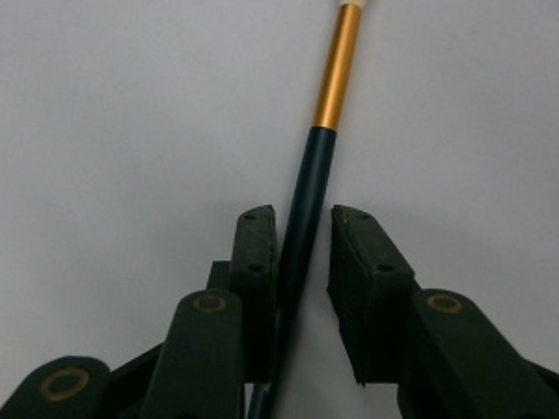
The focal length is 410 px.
Now find how far the point at (x=476, y=220) is from the point at (x=546, y=71). (Unit: centimetres)
4.6
Report the depth value at the point at (x=489, y=10). (Unit: centimetres)
11.5
Estimate the distance between the camera and the point at (x=476, y=220). (Unit: centimetres)
10.9
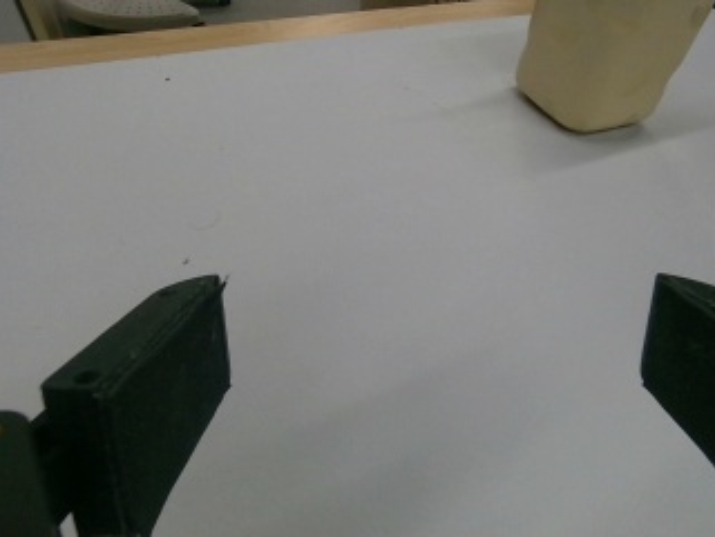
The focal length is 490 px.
Now find how far the point at (x=233, y=415) is from the point at (x=403, y=502). (Unit: centimetres)
6.5
Report the depth value at the point at (x=233, y=415). (Unit: centimetres)
17.1
Estimate the distance between the camera and the point at (x=544, y=271). (Unit: centimetres)
22.7
